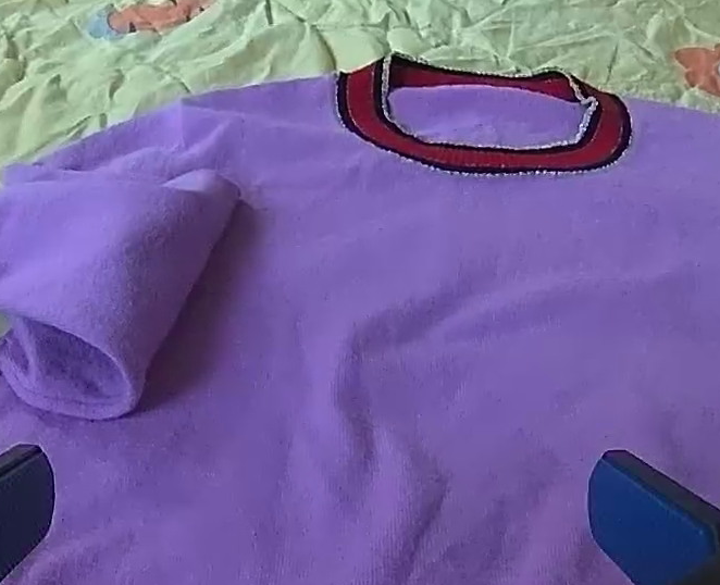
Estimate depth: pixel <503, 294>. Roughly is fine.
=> 34 centimeters from the camera.
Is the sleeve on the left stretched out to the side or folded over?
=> The sleeve on the left is folded over onto the front of the garment.
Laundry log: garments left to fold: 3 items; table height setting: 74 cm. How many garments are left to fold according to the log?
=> 3 items
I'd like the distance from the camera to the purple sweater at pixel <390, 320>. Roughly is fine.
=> Depth: 34 centimeters.
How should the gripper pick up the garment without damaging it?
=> Pinch a fold of the fabric gently and lift slowly, without pulling on the neckline trim.
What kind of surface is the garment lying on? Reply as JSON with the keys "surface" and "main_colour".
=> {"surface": "wrinkled patterned cloth", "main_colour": "pale green"}
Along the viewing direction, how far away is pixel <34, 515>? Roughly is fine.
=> The camera is 13 centimeters from pixel <34, 515>.
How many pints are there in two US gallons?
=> There are 16 US pints in two US gallons.
